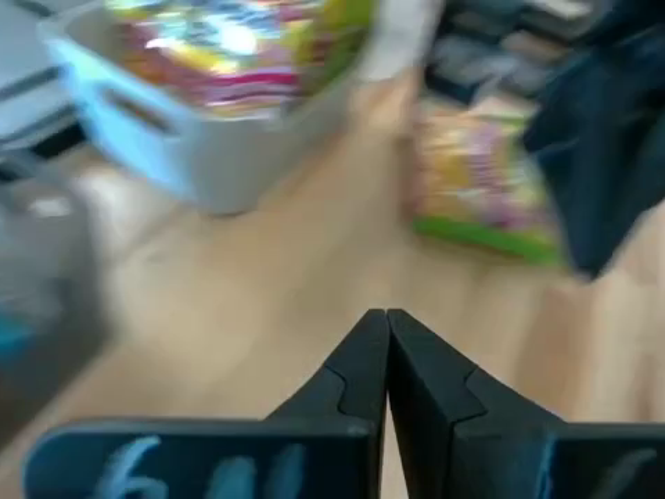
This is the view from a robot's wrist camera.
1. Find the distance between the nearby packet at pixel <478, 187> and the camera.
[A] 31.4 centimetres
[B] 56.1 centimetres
A
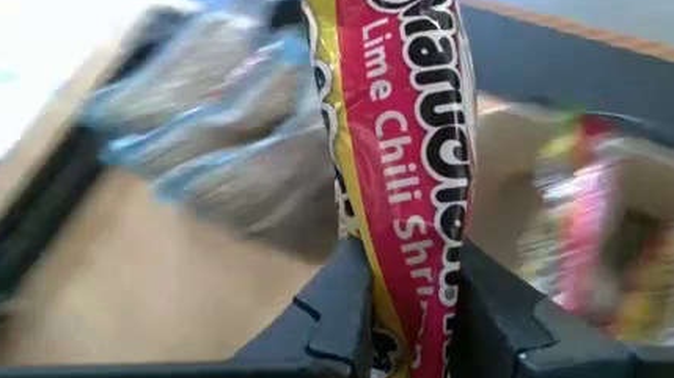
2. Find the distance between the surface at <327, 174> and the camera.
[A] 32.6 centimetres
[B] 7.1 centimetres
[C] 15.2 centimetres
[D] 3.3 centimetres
A
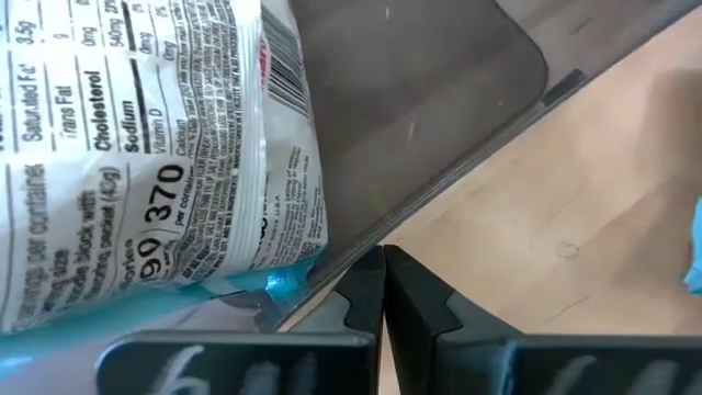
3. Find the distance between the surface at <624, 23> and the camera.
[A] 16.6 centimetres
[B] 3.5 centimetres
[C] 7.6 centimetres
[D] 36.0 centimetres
A
